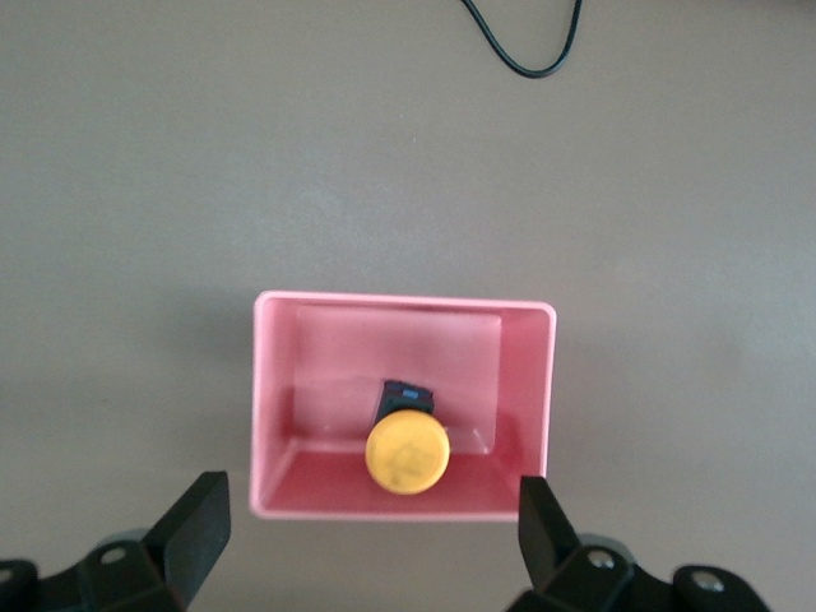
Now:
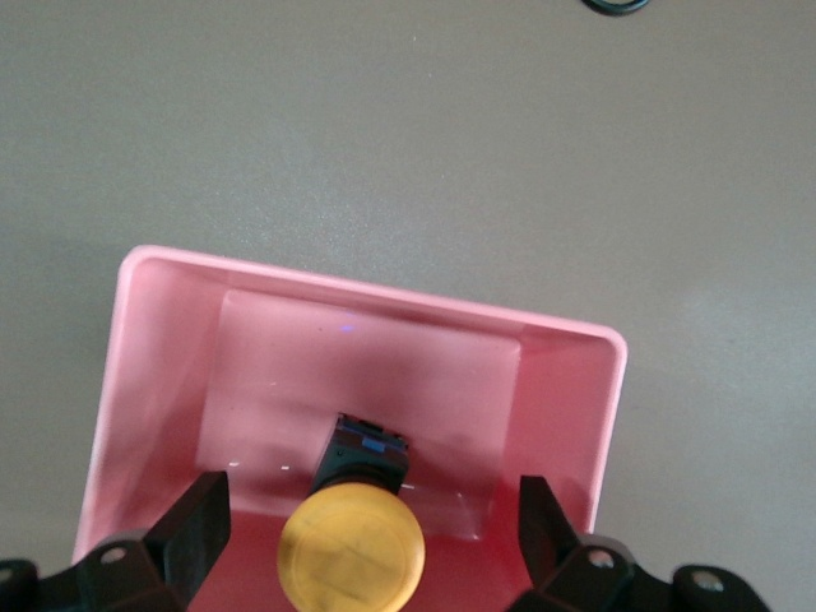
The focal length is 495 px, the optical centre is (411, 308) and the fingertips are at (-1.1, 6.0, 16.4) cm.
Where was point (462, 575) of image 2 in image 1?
[479, 472]
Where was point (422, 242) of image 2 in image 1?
[424, 256]
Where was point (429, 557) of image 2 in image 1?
[456, 463]
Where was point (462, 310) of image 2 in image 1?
[455, 304]
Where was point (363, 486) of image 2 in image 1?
[409, 412]
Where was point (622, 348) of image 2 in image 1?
[553, 314]
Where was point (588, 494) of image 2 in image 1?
[543, 413]
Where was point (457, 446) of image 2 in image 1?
[465, 391]
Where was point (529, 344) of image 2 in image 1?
[505, 317]
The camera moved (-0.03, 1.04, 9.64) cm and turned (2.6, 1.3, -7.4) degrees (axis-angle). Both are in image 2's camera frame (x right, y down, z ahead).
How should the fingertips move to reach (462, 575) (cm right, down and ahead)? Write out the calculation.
Same point in image 1: (479, 472)
Lens distortion: small
Without the rotation = (479, 472) rotated by (-2.6, -1.3, 7.4) degrees = (445, 504)
Disparity in y = 504 − 575 = -71 px
Pixels from centre = 504 − 308 = 196 px
Depth = (focal length × move down − pixels from centre × move ahead) / disparity = (495 × 1.04 − 196 × 9.64) / (-71) = (514.8 − 1889.44) / (-71) = -1374.64 / (-71) = 19.4 cm
Right of the camera = (x − centre x) × depth / focal length = (462 − 411) × 19.4 / 495 = 2.0 cm
Down from the camera = (y − centre y) × depth / focal length = (575 − 308) × 19.4 / 495 = 10.5 cm
From the fingertips = (right, down, depth) − fingertips = (2.0, 10.5, 19.4) − (-1.1, 6.0, 16.4) = (3.1, 4.5, 3.0) cm
Is that point where the fingertips would close? no
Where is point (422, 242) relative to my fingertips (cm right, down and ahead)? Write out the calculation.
Same point in image 1: (424, 256)
Lens distortion: small
Without the rotation = (424, 256) rotated by (-2.6, -1.3, 7.4) degrees = (418, 280)
Disparity in y = 280 − 242 = 38 px
Pixels from centre = 280 − 308 = -28 px
Depth = (focal length × move down − pixels from centre × move ahead) / disparity = (495 × 1.04 − (-28) × 9.64) / 38 = (514.8 − (-269.92)) / 38 = 784.72 / 38 = 20.7 cm
Right of the camera = (x − centre x) × depth / focal length = (422 − 411) × 20.7 / 495 = 0.5 cm
Down from the camera = (y − centre y) × depth / focal length = (242 − 308) × 20.7 / 495 = -2.8 cm
From the fingertips = (right, down, depth) − fingertips = (0.5, -2.8, 20.7) − (-1.1, 6.0, 16.4) = (1.6, -8.8, 4.3) cm
Is that point where the fingertips would close? no
